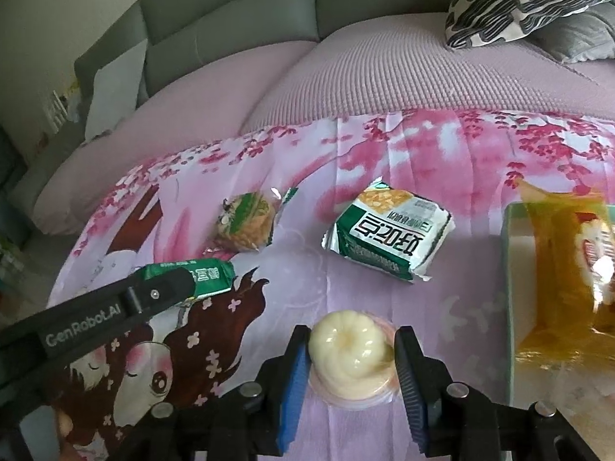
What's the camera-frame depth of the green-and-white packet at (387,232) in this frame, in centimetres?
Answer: Approximately 17.9 centimetres
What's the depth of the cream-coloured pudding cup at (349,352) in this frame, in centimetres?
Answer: Approximately 10.6 centimetres
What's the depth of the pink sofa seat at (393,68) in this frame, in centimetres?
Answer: Approximately 35.4 centimetres
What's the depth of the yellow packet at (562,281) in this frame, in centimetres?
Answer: Approximately 11.2 centimetres
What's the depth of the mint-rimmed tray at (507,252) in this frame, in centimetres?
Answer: Approximately 14.8 centimetres
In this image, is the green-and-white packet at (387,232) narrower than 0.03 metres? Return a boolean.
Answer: False
